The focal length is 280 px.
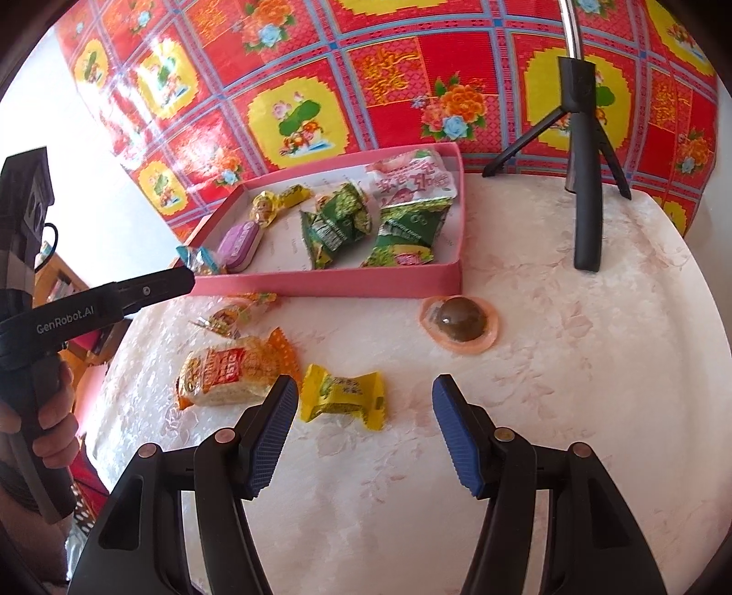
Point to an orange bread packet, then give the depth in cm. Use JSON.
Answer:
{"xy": [233, 373], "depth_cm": 15.6}

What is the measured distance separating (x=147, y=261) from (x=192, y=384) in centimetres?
67.8

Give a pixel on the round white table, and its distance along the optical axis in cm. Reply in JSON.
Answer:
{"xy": [571, 389], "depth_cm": 11.4}

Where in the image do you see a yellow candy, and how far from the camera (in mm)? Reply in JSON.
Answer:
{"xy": [341, 396], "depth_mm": 132}

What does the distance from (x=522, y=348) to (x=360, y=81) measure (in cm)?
26.0

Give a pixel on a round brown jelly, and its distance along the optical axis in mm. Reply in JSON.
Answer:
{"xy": [460, 322], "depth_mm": 146}

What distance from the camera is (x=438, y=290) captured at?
6.44 inches

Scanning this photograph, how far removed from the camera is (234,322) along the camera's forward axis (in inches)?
6.94

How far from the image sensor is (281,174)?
30.9 cm

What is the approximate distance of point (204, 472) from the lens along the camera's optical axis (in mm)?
56

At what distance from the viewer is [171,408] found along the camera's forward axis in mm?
177

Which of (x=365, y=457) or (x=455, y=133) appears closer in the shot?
(x=365, y=457)

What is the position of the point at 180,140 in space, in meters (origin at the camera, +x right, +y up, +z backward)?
(-0.261, 0.233, -0.278)

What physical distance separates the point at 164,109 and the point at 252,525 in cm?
45.9

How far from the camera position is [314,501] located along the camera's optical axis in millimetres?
118

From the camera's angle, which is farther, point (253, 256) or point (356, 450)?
point (253, 256)

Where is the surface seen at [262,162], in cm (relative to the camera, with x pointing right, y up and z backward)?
(-13.0, 18.0, -30.2)

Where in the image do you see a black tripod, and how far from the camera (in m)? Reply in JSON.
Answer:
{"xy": [583, 182], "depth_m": 0.133}

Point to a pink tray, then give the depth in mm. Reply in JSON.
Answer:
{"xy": [366, 278], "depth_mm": 169}

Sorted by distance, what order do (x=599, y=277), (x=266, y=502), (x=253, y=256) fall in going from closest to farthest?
(x=266, y=502) < (x=599, y=277) < (x=253, y=256)

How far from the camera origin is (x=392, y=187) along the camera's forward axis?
216 mm

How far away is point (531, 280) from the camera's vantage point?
0.16 meters

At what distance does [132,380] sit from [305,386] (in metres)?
0.23
